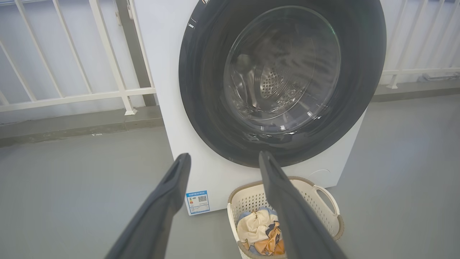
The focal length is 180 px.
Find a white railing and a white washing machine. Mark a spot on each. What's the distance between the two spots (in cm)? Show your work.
White railing: pixel (123, 92), depth ≈ 105.0 cm
White washing machine: pixel (267, 65), depth ≈ 44.8 cm
Offset across the image ≈ 72.0 cm
Depth offset = 105.0 - 44.8 = 60.2 cm
Total distance = sqrt(offset across the image^2 + depth offset^2) = sqrt(72.0^2 + 60.2^2) = 93.9 cm
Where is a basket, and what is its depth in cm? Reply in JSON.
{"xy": [246, 200], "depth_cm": 57.2}
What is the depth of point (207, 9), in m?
0.309
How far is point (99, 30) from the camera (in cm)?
86.5
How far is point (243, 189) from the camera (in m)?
0.558
